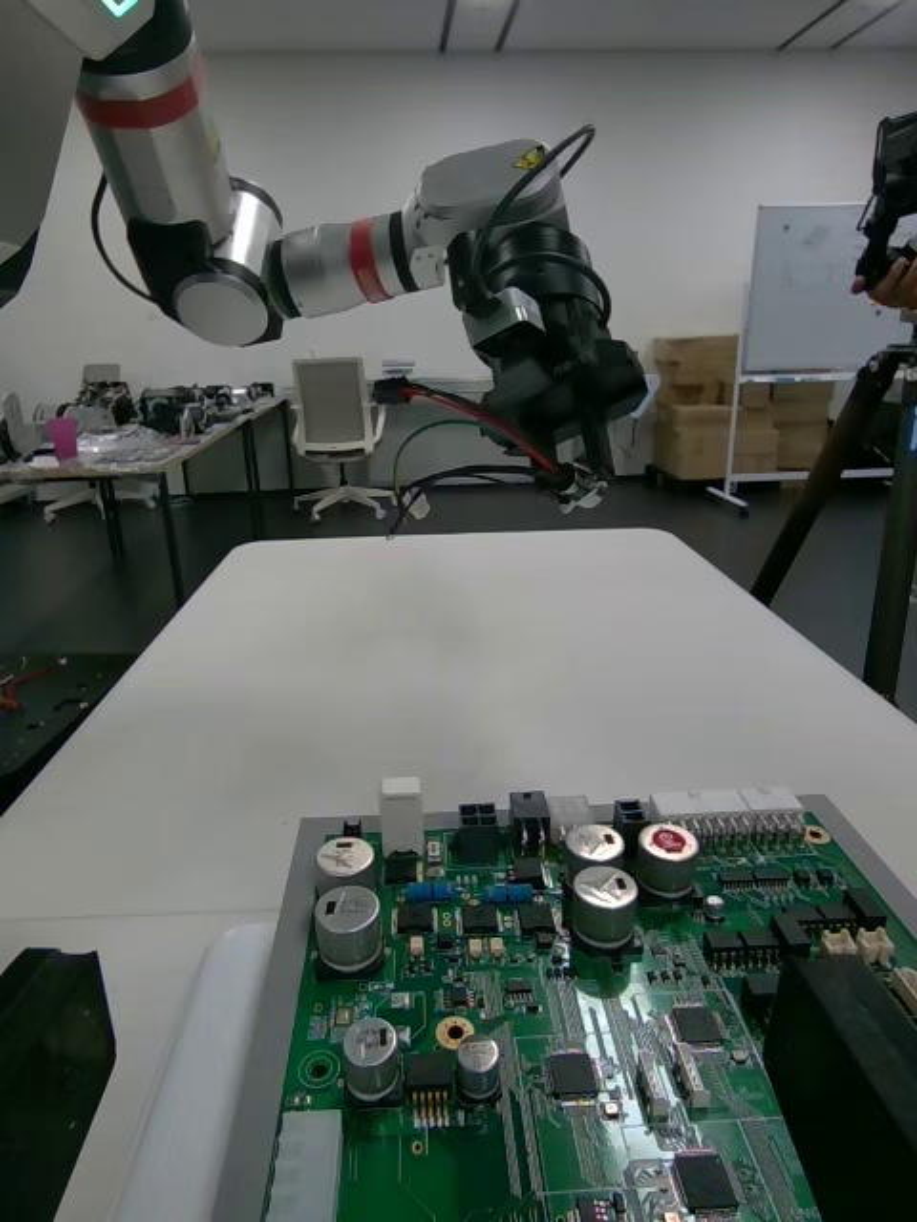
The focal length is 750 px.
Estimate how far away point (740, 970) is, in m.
0.20
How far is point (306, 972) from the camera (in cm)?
20.3
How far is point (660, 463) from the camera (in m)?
5.30
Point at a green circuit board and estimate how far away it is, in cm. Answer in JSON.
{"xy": [530, 1152], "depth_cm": 15.6}
